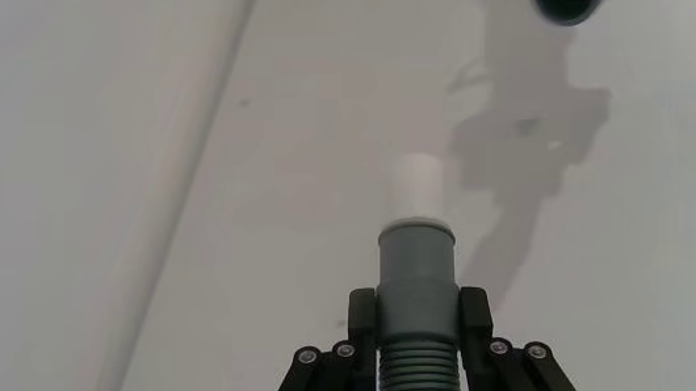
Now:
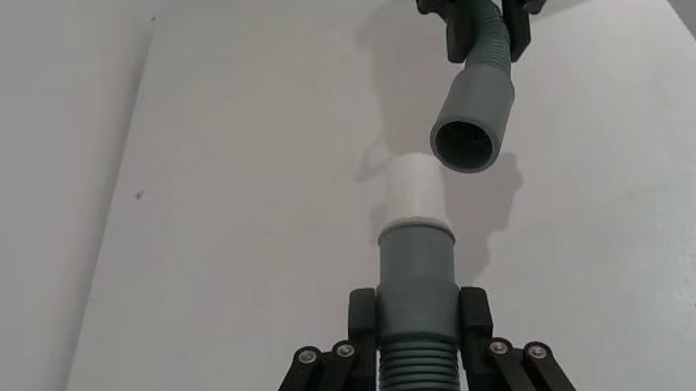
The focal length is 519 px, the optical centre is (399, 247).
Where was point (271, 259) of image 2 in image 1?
[361, 175]
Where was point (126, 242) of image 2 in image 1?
[226, 149]
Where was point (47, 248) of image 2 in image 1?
[156, 145]
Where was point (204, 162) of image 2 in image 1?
[305, 82]
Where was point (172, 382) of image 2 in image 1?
[258, 276]
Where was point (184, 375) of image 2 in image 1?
[269, 272]
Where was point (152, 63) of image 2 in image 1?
out of view
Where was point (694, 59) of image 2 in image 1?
out of view
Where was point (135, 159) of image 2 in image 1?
[240, 75]
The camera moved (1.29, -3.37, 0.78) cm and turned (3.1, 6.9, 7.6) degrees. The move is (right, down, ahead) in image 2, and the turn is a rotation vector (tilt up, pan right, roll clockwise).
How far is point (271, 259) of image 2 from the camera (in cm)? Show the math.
Same point in image 1: (361, 175)
Lens distortion: small
Corrected for the turn = (361, 175) rotated by (-3.1, -6.9, -7.6) degrees = (290, 212)
Shift in y = 212 - 259 = -47 px
Pixels from centre = 212 - 247 = -35 px
Depth = (focal length × move down - pixels from centre × move ahead) / shift = (519 × (-3.37) - (-35) × 0.78) / (-47) = (-1749.03 - (-27.3)) / (-47) = -1721.73 / (-47) = 36.6 cm
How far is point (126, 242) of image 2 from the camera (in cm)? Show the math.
Same point in image 1: (226, 149)
Lens distortion: small
Corrected for the turn = (226, 149) rotated by (-3.1, -6.9, -7.6) degrees = (145, 202)
Shift in y = 202 - 242 = -40 px
Pixels from centre = 202 - 247 = -45 px
Depth = (focal length × move down - pixels from centre × move ahead) / shift = (519 × (-3.37) - (-45) × 0.78) / (-40) = (-1749.03 - (-35.1)) / (-40) = -1713.93 / (-40) = 42.8 cm
